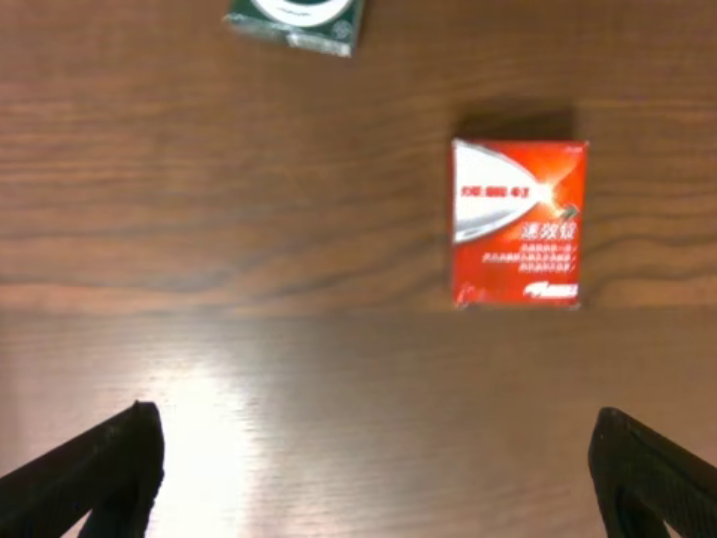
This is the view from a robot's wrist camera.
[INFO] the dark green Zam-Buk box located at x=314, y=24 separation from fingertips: 21 cm
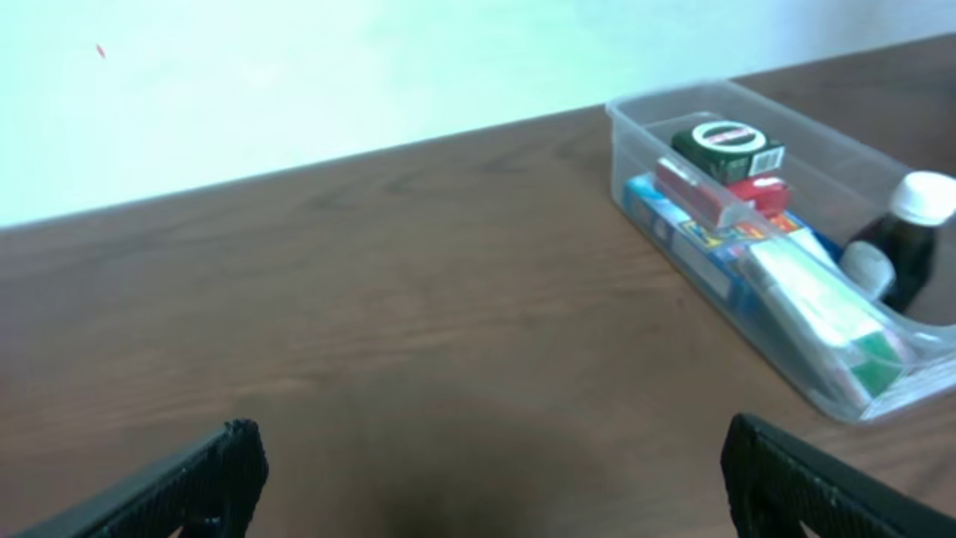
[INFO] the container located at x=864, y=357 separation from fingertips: 30 cm
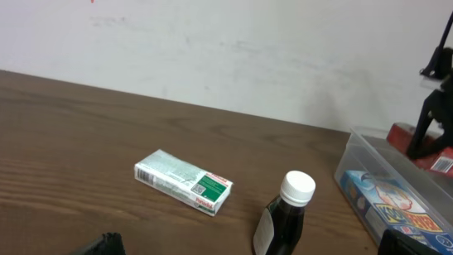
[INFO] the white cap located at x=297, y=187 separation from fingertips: 16 cm
